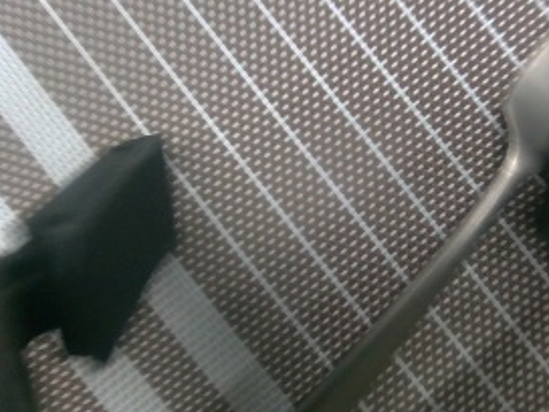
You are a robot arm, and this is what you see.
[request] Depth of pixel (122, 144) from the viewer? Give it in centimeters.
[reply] Around 9.2 cm
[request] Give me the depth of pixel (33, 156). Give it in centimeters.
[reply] Around 10.3 cm
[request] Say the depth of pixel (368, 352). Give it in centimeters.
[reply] Around 9.5 cm
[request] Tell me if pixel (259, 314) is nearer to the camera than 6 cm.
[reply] Nope
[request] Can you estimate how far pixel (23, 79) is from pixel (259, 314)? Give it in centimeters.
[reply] Around 7.3 cm
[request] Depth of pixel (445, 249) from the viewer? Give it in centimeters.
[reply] Around 9.4 cm
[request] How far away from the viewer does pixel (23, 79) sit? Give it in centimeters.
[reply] Around 10.3 cm
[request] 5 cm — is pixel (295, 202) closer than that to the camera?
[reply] Nope
